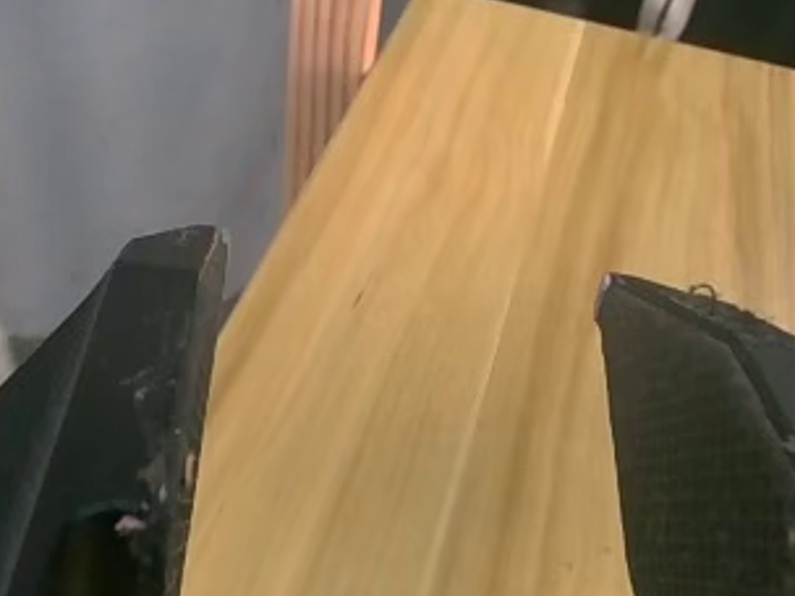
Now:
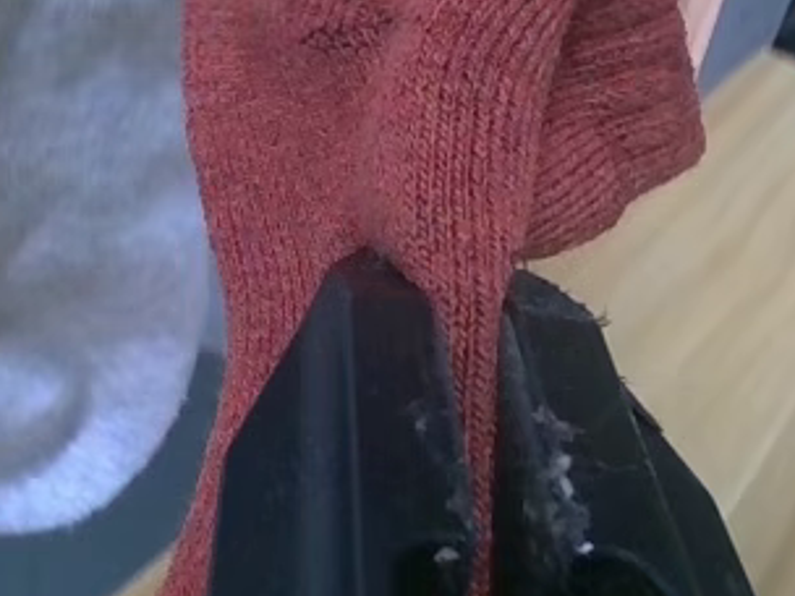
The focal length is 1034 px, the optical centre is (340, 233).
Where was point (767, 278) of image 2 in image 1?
[469, 189]
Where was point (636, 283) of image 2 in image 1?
[377, 221]
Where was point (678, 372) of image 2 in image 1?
[424, 286]
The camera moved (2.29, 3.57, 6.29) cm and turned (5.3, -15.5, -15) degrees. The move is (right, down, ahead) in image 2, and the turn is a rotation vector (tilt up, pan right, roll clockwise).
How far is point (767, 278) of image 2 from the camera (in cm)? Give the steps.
Same point in image 1: (469, 189)
Lens distortion: small
Corrected for the turn = (469, 189) rotated by (-5.3, 15.5, 15) degrees = (763, 361)
Parallax in y = 361 - 278 = 83 px
Pixels from centre = 361 - 233 = 128 px
Depth = (focal length * move down - pixels from centre * move ahead) / parallax = (1034 * 3.57 - 128 * 6.29) / 83 = (3691.38 - 805.12) / 83 = 2886.26 / 83 = 34.8 cm
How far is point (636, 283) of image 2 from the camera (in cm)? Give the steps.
Same point in image 1: (377, 221)
Lens distortion: small
Corrected for the turn = (377, 221) rotated by (-5.3, 15.5, 15) degrees = (654, 366)
Parallax in y = 366 - 283 = 83 px
Pixels from centre = 366 - 233 = 133 px
Depth = (focal length * move down - pixels from centre * move ahead) / parallax = (1034 * 3.57 - 133 * 6.29) / 83 = (3691.38 - 836.57) / 83 = 2854.81 / 83 = 34.4 cm
